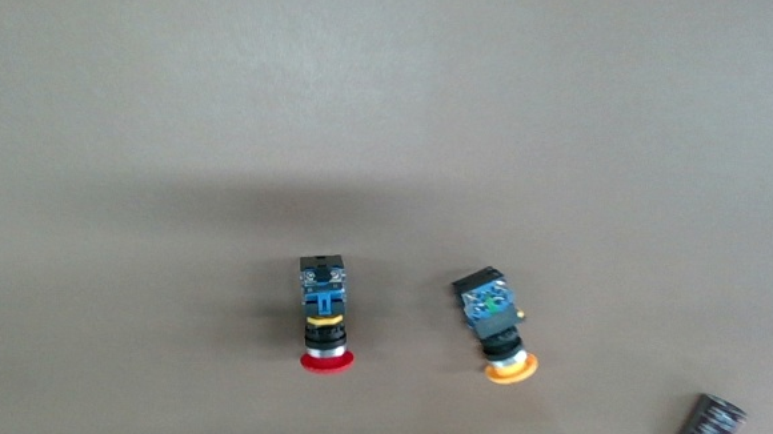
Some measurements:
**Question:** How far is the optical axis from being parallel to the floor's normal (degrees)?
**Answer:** Around 13°

